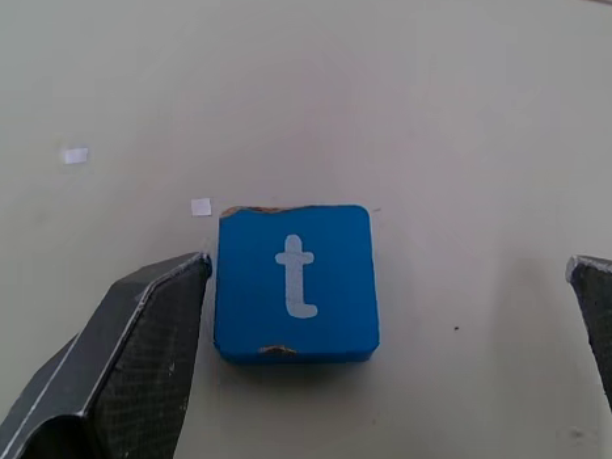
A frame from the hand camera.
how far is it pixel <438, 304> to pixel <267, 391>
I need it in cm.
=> 3.9cm
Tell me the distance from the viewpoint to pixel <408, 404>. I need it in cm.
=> 9.7cm
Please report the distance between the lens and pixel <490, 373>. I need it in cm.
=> 10.0cm
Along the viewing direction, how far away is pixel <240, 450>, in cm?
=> 9.0cm
